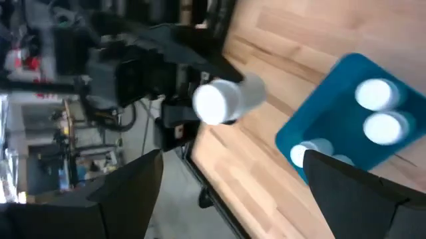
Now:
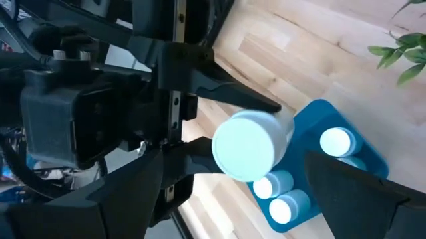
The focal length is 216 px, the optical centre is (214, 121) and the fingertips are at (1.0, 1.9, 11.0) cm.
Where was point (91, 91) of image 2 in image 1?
[127, 60]
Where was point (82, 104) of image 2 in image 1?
[121, 68]
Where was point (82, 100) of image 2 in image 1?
[122, 66]
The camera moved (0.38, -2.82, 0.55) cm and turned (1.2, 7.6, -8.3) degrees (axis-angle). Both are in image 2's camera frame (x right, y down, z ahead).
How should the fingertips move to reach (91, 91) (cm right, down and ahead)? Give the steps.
In image 1: (127, 60)
Lens distortion: small
With the camera's turn undone = (127, 60) rotated by (-1.2, -7.6, 8.3) degrees = (103, 46)
Parallax in y = 46 - 91 = -45 px
Pixels from centre = 46 - 121 = -75 px
Depth = (focal length × move down - pixels from centre × move ahead) / parallax = (216 × (-2.82) - (-75) × 0.55) / (-45) = (-609.12 - (-41.25)) / (-45) = -567.87 / (-45) = 12.6 cm
Right of the camera = (x - centre x) × depth / focal length = (91 - 214) × 12.6 / 216 = -7.2 cm
Down from the camera = (y - centre y) × depth / focal length = (91 - 121) × 12.6 / 216 = -1.8 cm
From the fingertips = (right, down, depth) - fingertips = (-7.2, -1.8, 12.6) - (1.0, 1.9, 11.0) = (-8.2, -3.7, 1.6) cm
Between the fingers? no
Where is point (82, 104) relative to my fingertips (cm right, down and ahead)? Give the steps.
In image 1: (121, 68)
Lens distortion: small
With the camera's turn undone = (121, 68) rotated by (-1.2, -7.6, 8.3) degrees = (95, 54)
Parallax in y = 54 - 104 = -50 px
Pixels from centre = 54 - 121 = -67 px
Depth = (focal length × move down - pixels from centre × move ahead) / parallax = (216 × (-2.82) - (-67) × 0.55) / (-50) = (-609.12 - (-36.85)) / (-50) = -572.27 / (-50) = 11.4 cm
Right of the camera = (x - centre x) × depth / focal length = (82 - 214) × 11.4 / 216 = -7.0 cm
Down from the camera = (y - centre y) × depth / focal length = (104 - 121) × 11.4 / 216 = -0.9 cm
From the fingertips = (right, down, depth) - fingertips = (-7.0, -0.9, 11.4) - (1.0, 1.9, 11.0) = (-8.0, -2.8, 0.4) cm
Between the fingers? no
